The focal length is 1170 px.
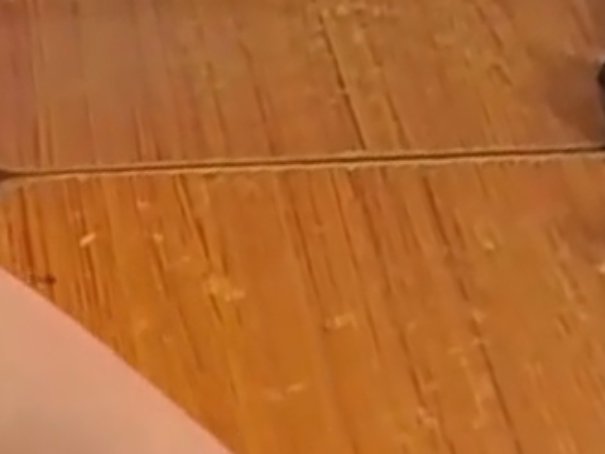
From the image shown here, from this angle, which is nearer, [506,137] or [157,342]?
[157,342]

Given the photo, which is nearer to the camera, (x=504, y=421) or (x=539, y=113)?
(x=504, y=421)

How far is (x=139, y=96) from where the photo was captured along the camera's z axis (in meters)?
0.48

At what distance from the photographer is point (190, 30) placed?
0.52m

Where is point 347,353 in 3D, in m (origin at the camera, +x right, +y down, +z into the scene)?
(0.016, 0.046, 0.443)

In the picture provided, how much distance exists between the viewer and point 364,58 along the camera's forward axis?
530 mm

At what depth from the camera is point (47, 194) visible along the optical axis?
0.45 m

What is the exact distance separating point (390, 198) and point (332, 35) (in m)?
0.09

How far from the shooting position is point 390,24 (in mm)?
546

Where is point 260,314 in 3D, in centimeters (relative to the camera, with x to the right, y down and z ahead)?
(-1.6, 3.2, 44.3)

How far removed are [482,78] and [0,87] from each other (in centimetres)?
21.3

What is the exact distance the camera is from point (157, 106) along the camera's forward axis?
484 millimetres

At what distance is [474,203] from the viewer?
49.5cm

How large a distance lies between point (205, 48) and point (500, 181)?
0.14 meters

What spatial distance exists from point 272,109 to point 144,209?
7.8 cm

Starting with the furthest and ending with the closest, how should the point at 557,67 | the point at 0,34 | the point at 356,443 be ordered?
the point at 557,67
the point at 0,34
the point at 356,443

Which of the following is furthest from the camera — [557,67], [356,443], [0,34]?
[557,67]

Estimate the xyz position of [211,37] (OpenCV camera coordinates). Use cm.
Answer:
(-4.0, -8.3, 51.6)

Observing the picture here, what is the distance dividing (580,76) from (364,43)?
9.7 cm

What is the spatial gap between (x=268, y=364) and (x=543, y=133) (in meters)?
0.17

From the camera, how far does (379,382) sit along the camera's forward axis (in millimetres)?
439

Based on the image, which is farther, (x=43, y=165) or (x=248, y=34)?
(x=248, y=34)

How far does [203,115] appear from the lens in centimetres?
48.8
